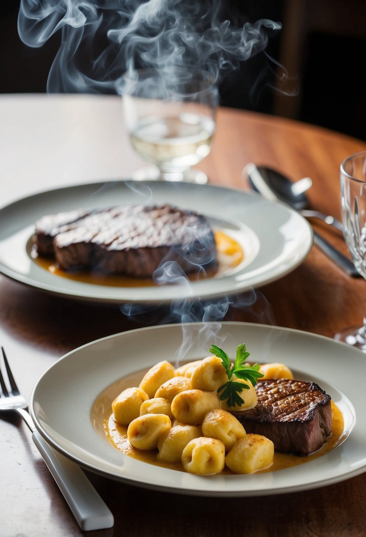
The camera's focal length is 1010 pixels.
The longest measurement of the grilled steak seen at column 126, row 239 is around 7.1 inches.
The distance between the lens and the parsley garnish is 29.5 inches.
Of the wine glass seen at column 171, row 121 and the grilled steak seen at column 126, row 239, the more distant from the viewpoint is the wine glass.
